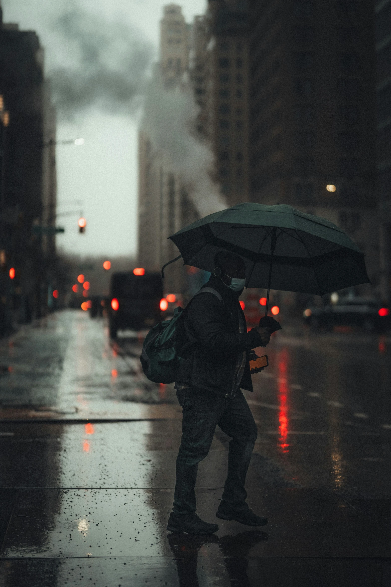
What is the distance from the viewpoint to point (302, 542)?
4883 mm

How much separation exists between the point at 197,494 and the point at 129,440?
264 centimetres

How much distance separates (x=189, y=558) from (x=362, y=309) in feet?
119

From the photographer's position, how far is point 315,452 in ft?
26.3

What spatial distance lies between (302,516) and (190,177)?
36.7 m

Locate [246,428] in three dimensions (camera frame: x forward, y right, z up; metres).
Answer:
(5.23, 0.34, -0.91)

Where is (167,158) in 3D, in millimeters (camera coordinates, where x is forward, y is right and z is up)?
(37812, -1392, 6610)

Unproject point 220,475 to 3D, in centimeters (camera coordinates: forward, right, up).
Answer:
(682, 22, -160)

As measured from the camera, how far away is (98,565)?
4395 mm

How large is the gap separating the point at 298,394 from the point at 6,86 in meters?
50.2

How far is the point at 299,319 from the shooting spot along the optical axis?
72.1 metres

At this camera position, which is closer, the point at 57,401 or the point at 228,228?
the point at 228,228

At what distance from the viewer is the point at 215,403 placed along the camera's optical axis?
5.05m

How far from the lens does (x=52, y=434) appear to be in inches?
354

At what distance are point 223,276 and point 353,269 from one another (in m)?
1.20

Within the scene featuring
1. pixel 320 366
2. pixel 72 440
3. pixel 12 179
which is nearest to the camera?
pixel 72 440

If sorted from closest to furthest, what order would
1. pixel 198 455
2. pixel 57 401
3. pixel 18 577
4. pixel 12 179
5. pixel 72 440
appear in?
pixel 18 577, pixel 198 455, pixel 72 440, pixel 57 401, pixel 12 179

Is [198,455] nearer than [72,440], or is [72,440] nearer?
[198,455]

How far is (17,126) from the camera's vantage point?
6375 cm

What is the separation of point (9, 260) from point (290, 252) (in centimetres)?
2935

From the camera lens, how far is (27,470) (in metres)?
6.97

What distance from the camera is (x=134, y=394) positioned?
42.7ft

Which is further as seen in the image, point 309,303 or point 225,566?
point 309,303
